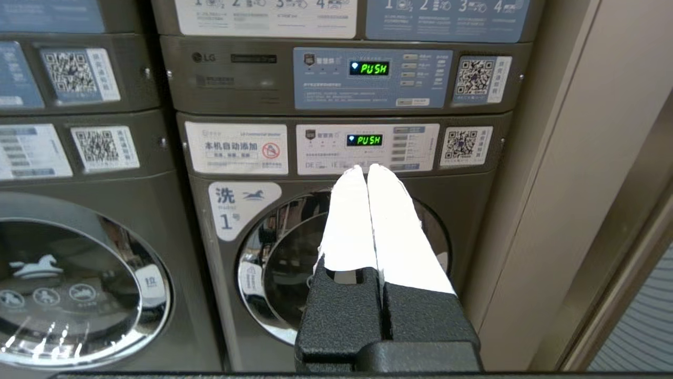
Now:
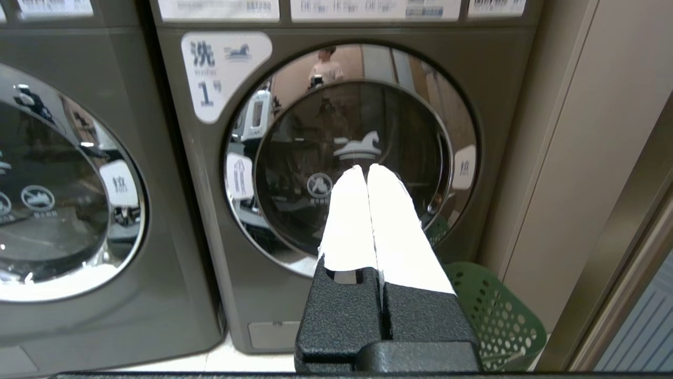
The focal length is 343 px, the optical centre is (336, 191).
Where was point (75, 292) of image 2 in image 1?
[106, 361]
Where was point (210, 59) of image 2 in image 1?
[231, 199]
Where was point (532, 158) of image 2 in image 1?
[495, 260]
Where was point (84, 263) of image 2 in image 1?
[116, 339]
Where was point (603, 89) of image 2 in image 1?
[551, 214]
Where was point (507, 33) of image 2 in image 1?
[472, 176]
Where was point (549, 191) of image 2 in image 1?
[510, 285]
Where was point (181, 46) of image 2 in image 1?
[208, 190]
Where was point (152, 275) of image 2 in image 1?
[172, 346]
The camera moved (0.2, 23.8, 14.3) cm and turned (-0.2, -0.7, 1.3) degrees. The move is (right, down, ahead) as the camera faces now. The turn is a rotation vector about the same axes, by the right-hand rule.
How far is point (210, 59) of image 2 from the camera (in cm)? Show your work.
Same point in image 1: (231, 199)
Lens distortion: small
With the camera's turn undone = (231, 199) rotated by (0.2, 0.7, -1.3) degrees = (236, 200)
Parallax in y = 200 − 59 = 141 px
Pixels from centre = 200 − 191 = 9 px
Depth = (focal length × move down − pixels from centre × move ahead) ÷ parallax = (343 × 23.8 − 9 × 14.3) ÷ 141 = (8163.4 − 128.7) ÷ 141 = 8034.7 ÷ 141 = 57.0 cm
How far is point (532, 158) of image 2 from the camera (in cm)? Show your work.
Same point in image 1: (495, 260)
Lens distortion: small
With the camera's turn undone = (495, 260) rotated by (0.2, 0.7, -1.3) degrees = (502, 255)
Parallax in y = 255 − 158 = 97 px
Pixels from centre = 255 − 191 = 64 px
Depth = (focal length × move down − pixels from centre × move ahead) ÷ parallax = (343 × 23.8 − 64 × 14.3) ÷ 97 = (8163.4 − 915.2) ÷ 97 = 7248.2 ÷ 97 = 74.7 cm
